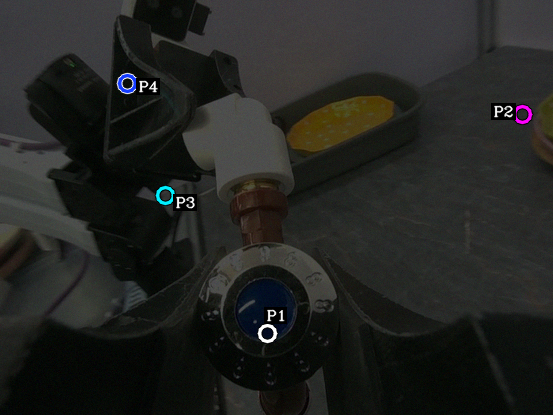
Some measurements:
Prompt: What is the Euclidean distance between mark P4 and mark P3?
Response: Around 54.4 cm, point to point.

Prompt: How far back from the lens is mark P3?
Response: It's roughly 73.7 cm from the lens.

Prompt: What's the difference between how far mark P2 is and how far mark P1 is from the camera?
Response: Approximately 40.3 cm.

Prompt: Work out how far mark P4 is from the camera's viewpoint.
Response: Mark P4 sits about 21.5 cm away.

